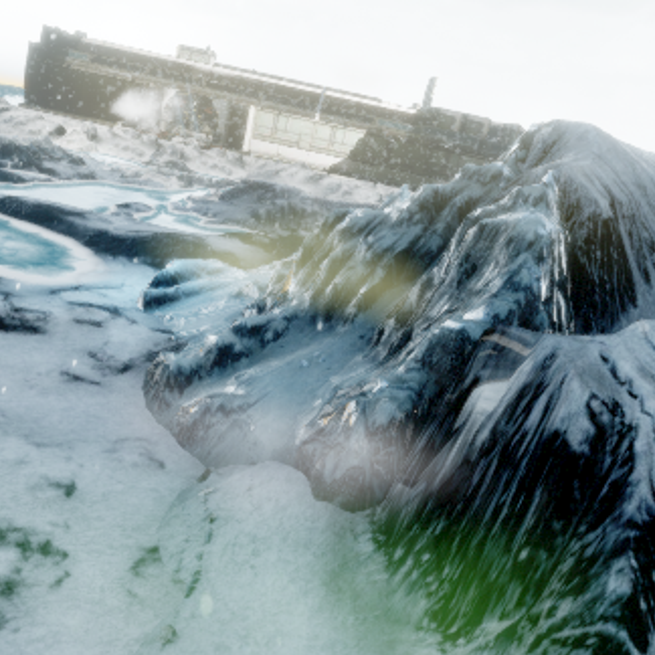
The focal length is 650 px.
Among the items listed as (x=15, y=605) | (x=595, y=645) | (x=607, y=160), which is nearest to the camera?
(x=595, y=645)

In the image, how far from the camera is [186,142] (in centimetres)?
3893

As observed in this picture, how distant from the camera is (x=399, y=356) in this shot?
7.37 metres

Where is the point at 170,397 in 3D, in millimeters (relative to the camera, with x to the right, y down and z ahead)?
(-2271, 1006, 9146)

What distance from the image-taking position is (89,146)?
33.9 m

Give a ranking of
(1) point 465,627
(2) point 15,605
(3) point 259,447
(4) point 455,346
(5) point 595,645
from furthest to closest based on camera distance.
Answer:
1. (3) point 259,447
2. (4) point 455,346
3. (2) point 15,605
4. (1) point 465,627
5. (5) point 595,645

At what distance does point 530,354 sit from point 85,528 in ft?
15.4

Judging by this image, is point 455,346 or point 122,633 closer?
point 122,633

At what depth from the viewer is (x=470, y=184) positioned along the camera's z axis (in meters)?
10.1

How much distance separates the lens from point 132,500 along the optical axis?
724cm

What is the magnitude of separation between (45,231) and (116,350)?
8.89 metres

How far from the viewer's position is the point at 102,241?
1743 centimetres

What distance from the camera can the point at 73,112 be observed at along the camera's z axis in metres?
39.8

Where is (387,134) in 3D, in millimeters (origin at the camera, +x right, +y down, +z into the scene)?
(3545, -11856, 40481)

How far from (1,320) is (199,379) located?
4.16m

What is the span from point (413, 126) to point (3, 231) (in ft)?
95.9

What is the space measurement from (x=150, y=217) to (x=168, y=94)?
63.7ft

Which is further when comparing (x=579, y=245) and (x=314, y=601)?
(x=579, y=245)

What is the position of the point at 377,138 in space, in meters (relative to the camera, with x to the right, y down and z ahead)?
(2.91, -11.55, 40.25)

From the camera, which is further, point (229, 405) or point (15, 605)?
point (229, 405)

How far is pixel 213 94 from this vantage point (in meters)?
39.9

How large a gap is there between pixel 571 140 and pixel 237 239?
11.4 m

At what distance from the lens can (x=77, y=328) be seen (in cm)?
1116
